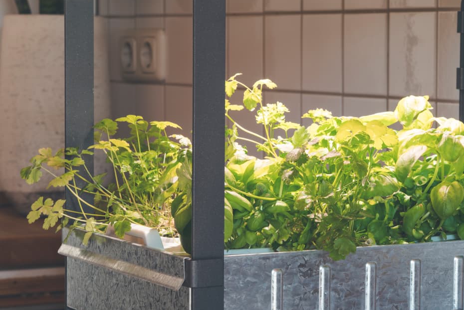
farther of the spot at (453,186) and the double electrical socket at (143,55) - The double electrical socket at (143,55)
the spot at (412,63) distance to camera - 1510 mm
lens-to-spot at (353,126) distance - 897 mm
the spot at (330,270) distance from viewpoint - 855 mm
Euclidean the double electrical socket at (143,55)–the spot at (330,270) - 1333 mm
